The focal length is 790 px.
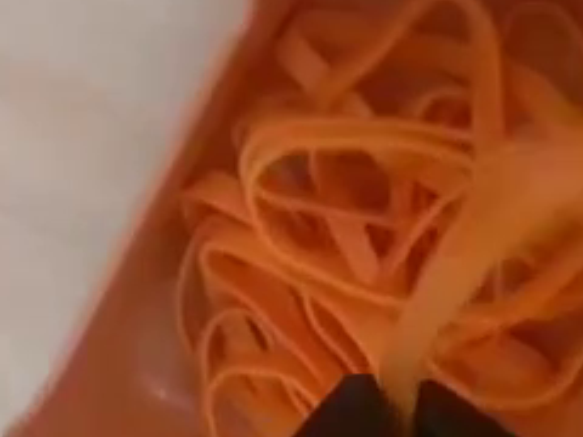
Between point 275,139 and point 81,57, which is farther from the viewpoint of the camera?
point 81,57

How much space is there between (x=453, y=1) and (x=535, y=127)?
0.027 m

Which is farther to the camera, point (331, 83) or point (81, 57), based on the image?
point (81, 57)

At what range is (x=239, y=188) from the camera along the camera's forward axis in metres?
0.147

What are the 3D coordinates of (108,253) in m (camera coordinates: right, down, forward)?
(-0.044, 0.009, 0.191)

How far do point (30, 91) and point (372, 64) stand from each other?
3.10 inches

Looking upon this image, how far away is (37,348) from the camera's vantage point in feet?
0.676

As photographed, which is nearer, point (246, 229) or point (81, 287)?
point (246, 229)

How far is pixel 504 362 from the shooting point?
16.2 cm

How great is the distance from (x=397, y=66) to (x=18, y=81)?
0.274 feet

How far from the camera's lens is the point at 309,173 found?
5.89 inches

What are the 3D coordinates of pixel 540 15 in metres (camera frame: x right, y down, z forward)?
(0.046, -0.038, 0.147)

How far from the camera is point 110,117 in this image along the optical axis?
0.176 metres

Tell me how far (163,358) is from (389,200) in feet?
0.248

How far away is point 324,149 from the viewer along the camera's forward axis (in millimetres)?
145

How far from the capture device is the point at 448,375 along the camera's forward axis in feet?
0.529

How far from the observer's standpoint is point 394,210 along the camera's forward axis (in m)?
0.148
